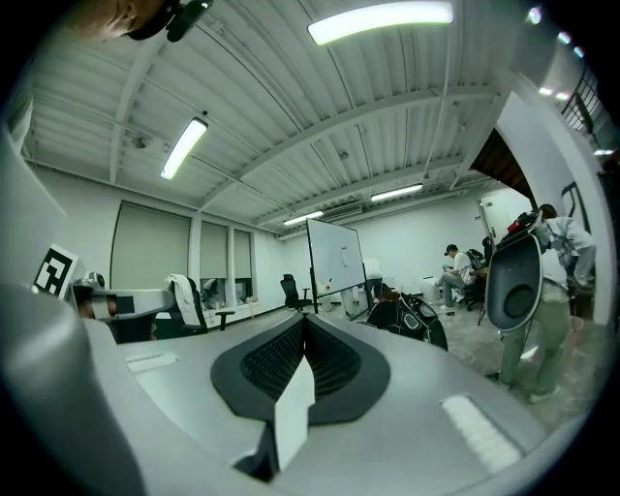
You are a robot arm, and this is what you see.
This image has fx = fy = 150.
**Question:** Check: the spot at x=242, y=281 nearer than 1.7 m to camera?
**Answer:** No.

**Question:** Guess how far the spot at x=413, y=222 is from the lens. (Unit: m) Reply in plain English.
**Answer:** 3.55 m, roughly.

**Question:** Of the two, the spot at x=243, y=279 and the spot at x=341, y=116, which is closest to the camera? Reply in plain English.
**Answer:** That would be the spot at x=341, y=116.

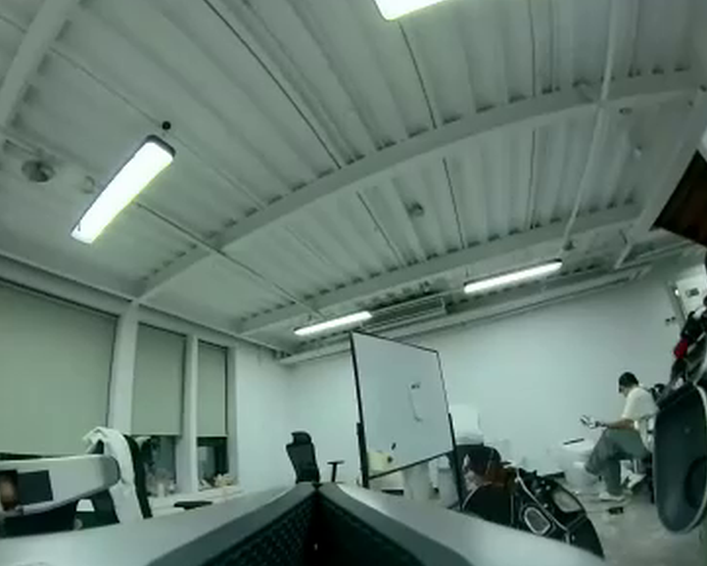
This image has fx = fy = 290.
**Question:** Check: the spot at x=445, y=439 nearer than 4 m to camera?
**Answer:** Yes.

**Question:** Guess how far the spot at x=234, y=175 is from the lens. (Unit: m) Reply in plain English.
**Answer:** 2.03 m, roughly.

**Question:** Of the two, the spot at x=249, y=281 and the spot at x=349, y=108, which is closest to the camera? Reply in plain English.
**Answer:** That would be the spot at x=349, y=108.

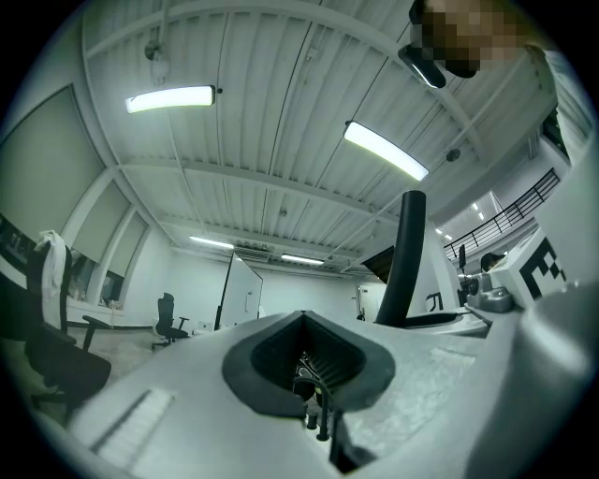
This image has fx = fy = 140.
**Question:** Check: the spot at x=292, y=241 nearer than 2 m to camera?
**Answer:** No.

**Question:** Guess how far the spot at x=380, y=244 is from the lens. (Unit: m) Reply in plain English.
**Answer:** 3.08 m, roughly.

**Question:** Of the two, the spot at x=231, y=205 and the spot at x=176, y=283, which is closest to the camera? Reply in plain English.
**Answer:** That would be the spot at x=231, y=205.

